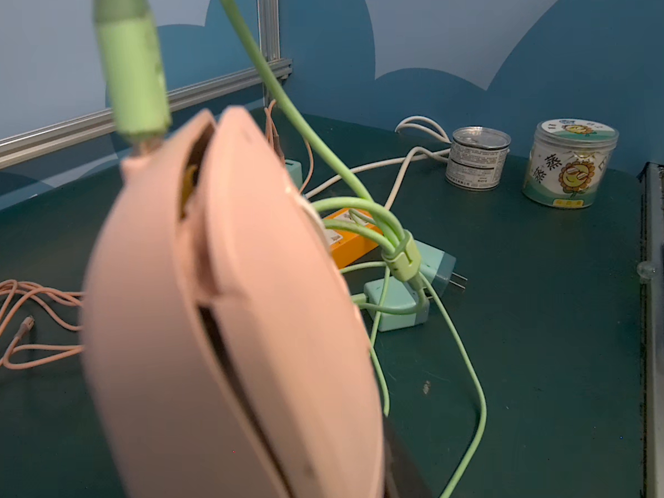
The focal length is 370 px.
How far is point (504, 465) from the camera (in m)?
0.232
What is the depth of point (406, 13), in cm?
66.2
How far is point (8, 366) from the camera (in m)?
0.290
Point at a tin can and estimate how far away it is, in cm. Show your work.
Position in the image: (479, 144)
Endpoints: (471, 189), (483, 127)
Size in the image = sqrt((483 - 471)^2 + (189 - 127)^2) = 63 px
Physical size ≈ 8.4 cm
Depth = focal length * physical size / size in the image = 370 * 8.4 / 63 = 49.3 cm
